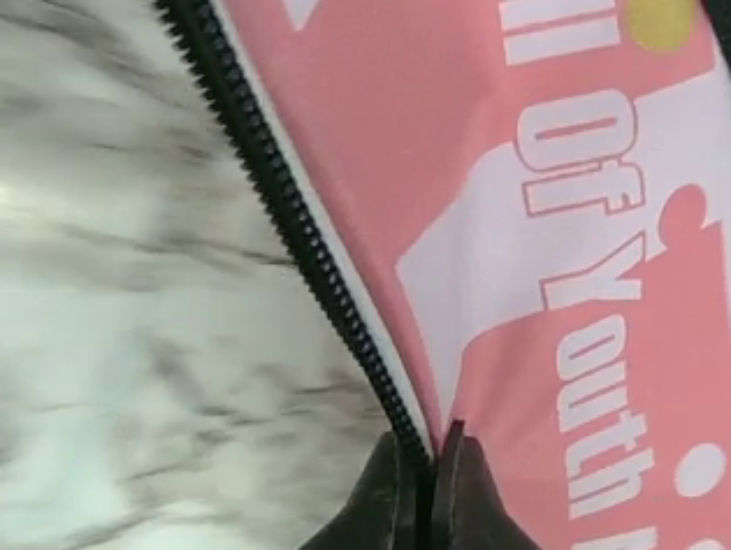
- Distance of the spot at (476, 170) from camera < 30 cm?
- yes
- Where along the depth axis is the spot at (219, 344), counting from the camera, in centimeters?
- I'd say 21.5 cm.
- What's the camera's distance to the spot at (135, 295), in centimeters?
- Approximately 20.8 cm.
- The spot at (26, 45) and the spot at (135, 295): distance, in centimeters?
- Approximately 5.5 cm.
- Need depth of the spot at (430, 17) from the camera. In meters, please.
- The spot at (430, 17) sits about 0.174 m away.
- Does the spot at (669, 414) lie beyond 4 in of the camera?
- yes
